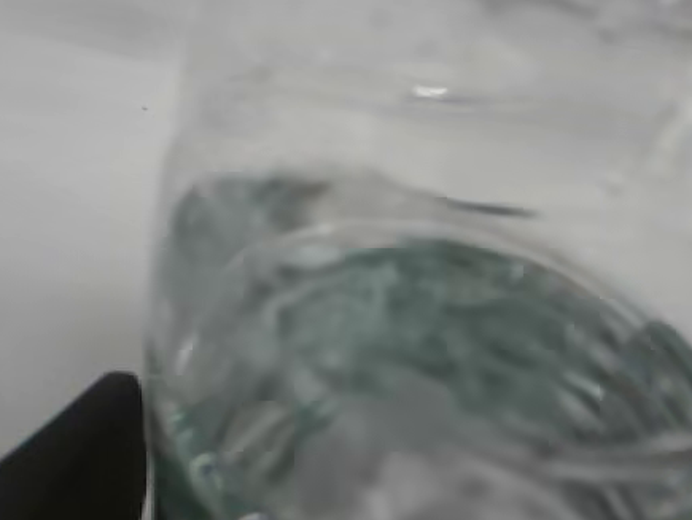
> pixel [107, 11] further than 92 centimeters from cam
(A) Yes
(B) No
(B)
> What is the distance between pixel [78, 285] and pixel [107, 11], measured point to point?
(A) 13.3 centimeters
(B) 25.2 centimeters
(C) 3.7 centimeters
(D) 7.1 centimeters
(B)
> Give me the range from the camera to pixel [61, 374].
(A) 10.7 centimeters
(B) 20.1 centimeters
(B)
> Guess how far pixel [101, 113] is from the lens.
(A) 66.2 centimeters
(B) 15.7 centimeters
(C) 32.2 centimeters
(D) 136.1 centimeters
(C)
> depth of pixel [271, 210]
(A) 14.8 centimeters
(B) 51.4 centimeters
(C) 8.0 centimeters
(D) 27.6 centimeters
(D)
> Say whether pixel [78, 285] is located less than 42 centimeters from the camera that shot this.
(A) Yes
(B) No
(A)
